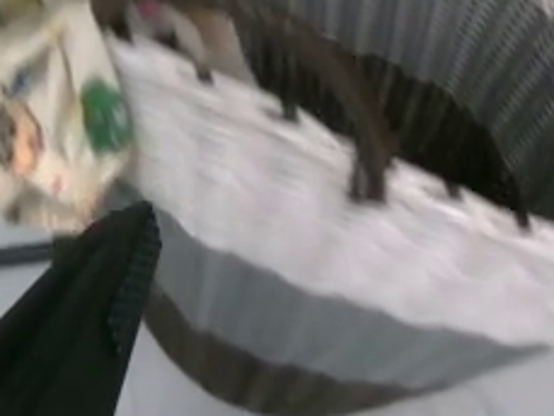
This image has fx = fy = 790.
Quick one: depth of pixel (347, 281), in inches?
Approximately 16.8 in.
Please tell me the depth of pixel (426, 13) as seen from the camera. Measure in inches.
Estimated at 26.4 in.
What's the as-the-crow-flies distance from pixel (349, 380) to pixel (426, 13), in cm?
The distance is about 31.8 cm.
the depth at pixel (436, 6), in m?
About 0.660 m.
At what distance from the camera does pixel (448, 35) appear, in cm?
67.9 cm from the camera.
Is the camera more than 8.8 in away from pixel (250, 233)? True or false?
true
